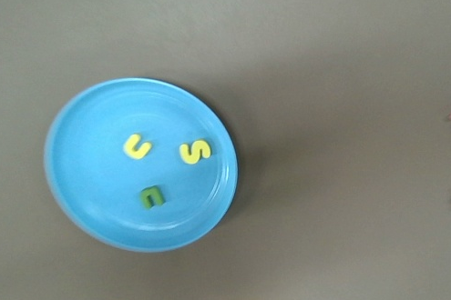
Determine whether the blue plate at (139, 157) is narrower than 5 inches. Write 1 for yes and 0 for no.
0

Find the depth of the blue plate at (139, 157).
Approx. 38.2 centimeters

